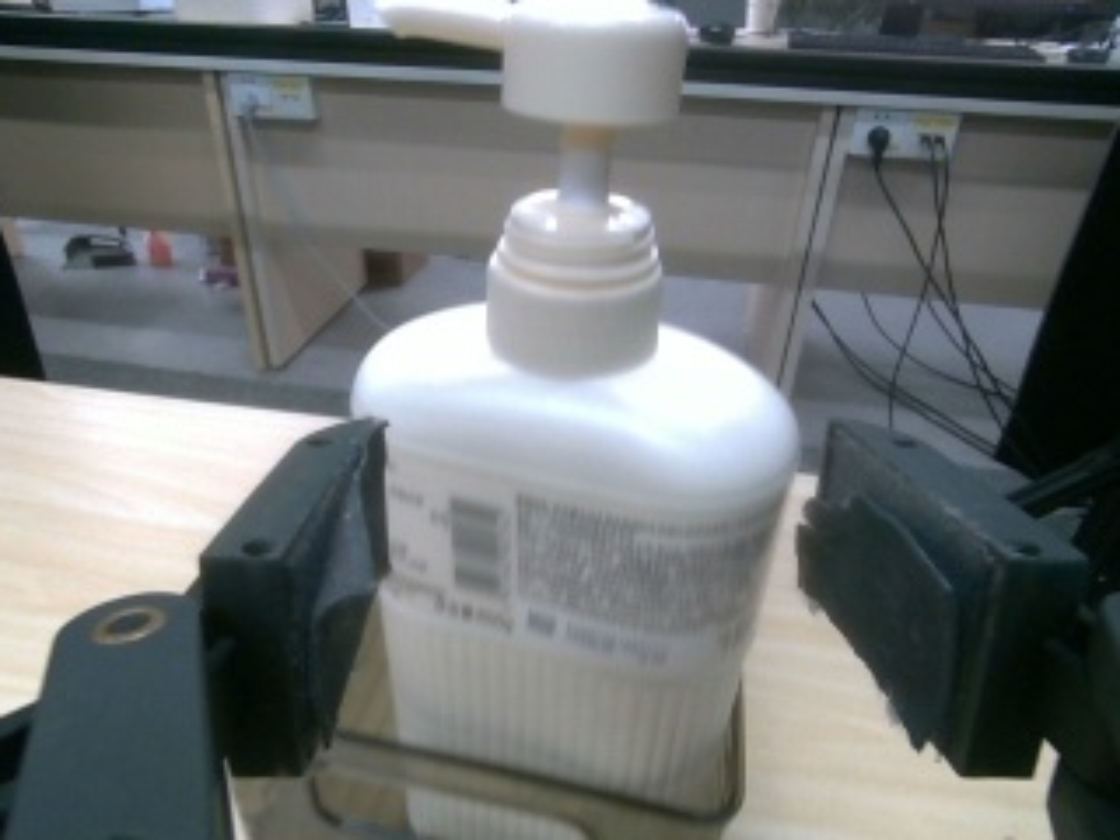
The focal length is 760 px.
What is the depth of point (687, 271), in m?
1.580
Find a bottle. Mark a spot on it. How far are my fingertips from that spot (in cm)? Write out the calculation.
Where the fingertips would meet: pixel (591, 464), depth ≈ 11.2 cm
Bottle: pixel (596, 442), depth ≈ 15.0 cm
Ahead = object depth - fingertip depth = 15.0 - 11.2 = 3.8 cm
Right of the fingertips ≈ 0.4 cm
Down from the fingertips ≈ -0.2 cm
Straight-line distance = √(ahead² + right² + down²) = √(3.8² + 0.4² + (-0.2)²) = 3.8 cm
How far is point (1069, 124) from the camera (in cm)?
129.1
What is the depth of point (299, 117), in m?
1.536
